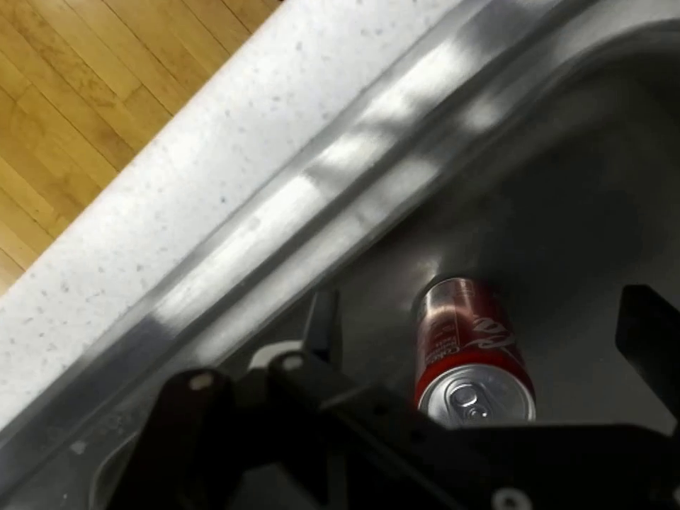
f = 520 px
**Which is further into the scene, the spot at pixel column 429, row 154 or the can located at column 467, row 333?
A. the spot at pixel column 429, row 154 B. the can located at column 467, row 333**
B.

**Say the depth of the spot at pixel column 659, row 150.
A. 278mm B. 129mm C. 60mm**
A.

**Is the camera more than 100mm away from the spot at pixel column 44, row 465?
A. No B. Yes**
B.

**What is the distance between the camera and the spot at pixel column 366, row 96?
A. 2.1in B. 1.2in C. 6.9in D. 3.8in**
C.

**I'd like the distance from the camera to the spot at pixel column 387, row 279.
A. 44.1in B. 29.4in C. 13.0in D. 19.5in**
C.

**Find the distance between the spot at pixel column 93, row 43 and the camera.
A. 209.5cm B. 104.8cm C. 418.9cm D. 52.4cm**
B.

